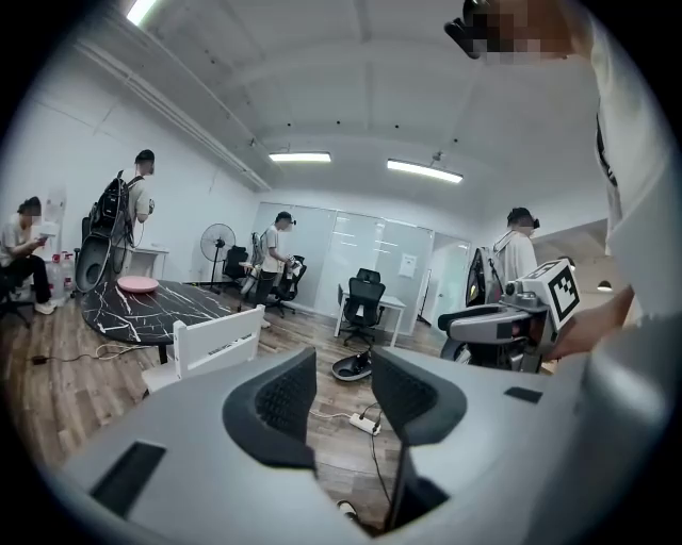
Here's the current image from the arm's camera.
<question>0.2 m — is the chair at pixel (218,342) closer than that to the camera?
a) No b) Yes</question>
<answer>a) No</answer>
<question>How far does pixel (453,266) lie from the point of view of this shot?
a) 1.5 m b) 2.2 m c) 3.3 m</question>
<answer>c) 3.3 m</answer>
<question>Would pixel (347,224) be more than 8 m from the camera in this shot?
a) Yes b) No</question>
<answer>b) No</answer>
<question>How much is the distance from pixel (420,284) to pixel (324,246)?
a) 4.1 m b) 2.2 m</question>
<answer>b) 2.2 m</answer>
